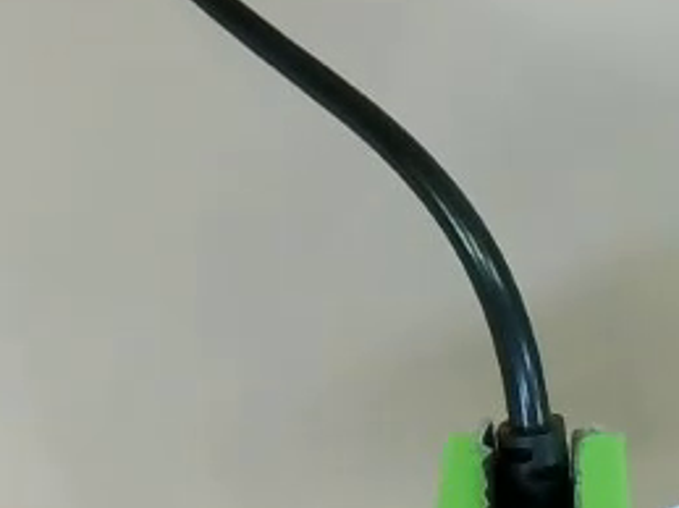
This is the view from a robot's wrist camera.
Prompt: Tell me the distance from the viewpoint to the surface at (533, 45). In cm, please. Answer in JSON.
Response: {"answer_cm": 27.9}

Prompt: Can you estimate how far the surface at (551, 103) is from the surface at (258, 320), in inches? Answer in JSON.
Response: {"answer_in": 4.7}

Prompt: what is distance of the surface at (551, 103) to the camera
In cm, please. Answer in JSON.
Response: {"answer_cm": 28.1}

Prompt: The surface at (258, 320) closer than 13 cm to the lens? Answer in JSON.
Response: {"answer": false}

